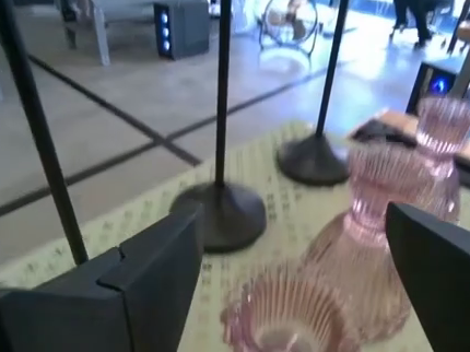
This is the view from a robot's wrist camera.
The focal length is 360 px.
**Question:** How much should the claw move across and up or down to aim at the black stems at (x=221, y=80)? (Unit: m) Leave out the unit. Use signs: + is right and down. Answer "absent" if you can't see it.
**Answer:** [-0.035, -0.029]

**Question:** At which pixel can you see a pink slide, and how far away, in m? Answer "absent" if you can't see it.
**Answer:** absent

